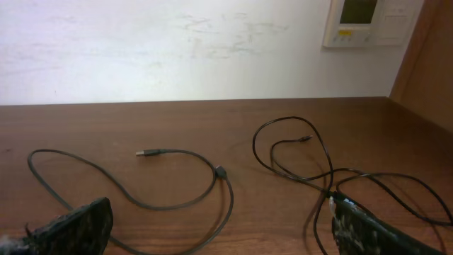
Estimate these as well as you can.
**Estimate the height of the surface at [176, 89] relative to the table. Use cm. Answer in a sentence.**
Relative to the table, the height of the surface at [176, 89] is 3.2 cm.

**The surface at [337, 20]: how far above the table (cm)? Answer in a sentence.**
Measured up from the table, the surface at [337, 20] is at 20.6 cm.

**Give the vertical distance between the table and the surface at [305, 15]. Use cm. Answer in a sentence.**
Relative to the table, the height of the surface at [305, 15] is 21.6 cm.

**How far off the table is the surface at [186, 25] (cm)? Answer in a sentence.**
Measured up from the table, the surface at [186, 25] is at 19.0 cm.

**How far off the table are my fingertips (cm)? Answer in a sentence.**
The tool tip's height over the table is 17.0 cm.

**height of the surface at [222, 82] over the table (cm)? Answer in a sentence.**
Measured up from the table, the surface at [222, 82] is at 5.0 cm.

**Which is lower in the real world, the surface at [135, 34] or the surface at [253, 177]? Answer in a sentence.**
Of the surface at [135, 34] and the surface at [253, 177], the surface at [253, 177] is lower.

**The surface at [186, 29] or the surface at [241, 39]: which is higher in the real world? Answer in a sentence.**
The one that's higher is the surface at [186, 29].

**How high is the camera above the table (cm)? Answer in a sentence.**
The camera is 24.7 cm above the table.

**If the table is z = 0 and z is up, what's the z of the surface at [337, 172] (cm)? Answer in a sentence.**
The surface at [337, 172] is 0.0 cm above the table.

